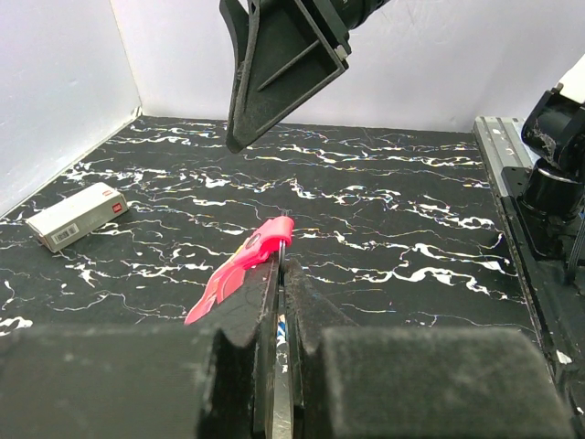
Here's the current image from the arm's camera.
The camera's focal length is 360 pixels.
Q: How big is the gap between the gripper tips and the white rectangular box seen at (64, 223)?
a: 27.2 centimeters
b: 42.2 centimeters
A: b
